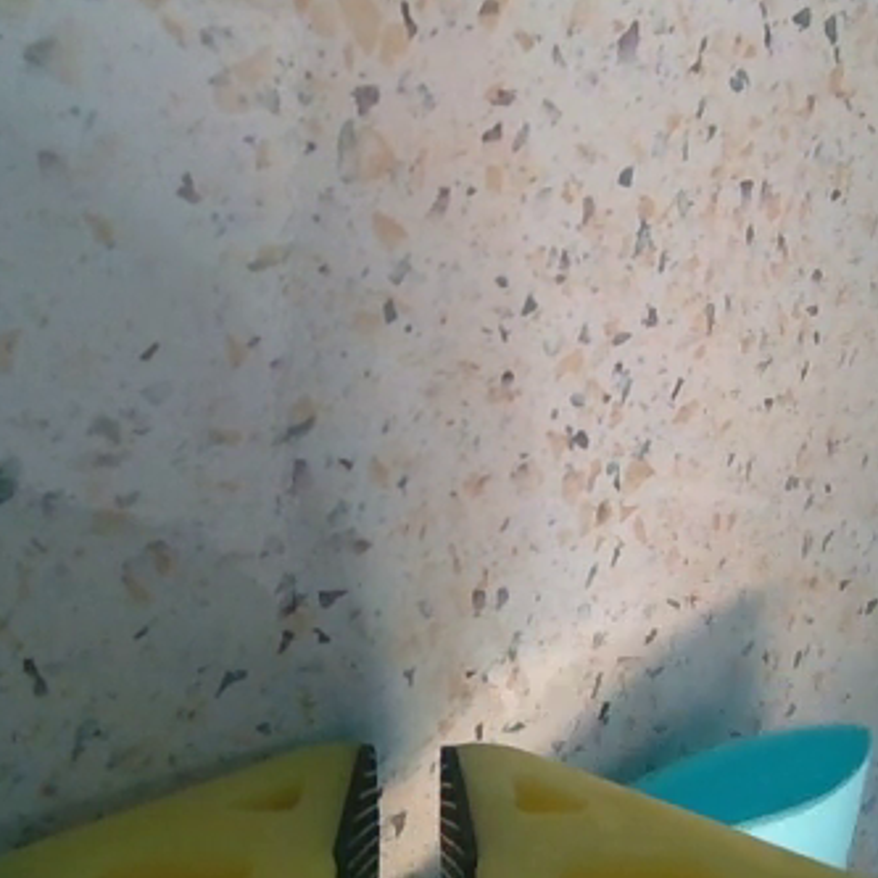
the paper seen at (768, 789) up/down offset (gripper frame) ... 2.7 cm down
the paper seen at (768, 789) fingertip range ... 5.8 cm
